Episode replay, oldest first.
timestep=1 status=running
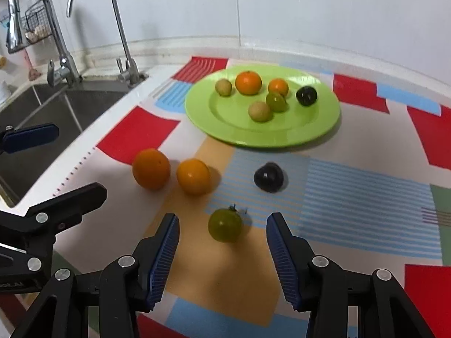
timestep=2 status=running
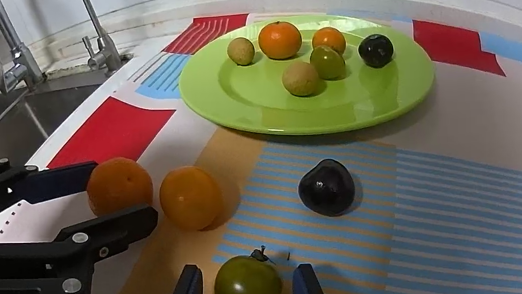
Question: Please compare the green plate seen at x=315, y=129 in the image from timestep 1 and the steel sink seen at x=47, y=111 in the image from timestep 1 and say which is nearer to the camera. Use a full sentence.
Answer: Of the two, the green plate seen at x=315, y=129 in the image from timestep 1 and the steel sink seen at x=47, y=111 in the image from timestep 1, the one nearest the camera is the green plate.

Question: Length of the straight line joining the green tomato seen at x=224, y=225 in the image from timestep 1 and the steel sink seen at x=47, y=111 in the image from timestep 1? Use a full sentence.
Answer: distance from the green tomato seen at x=224, y=225 in the image from timestep 1 to the steel sink seen at x=47, y=111 in the image from timestep 1 is roughly 57.8 centimetres

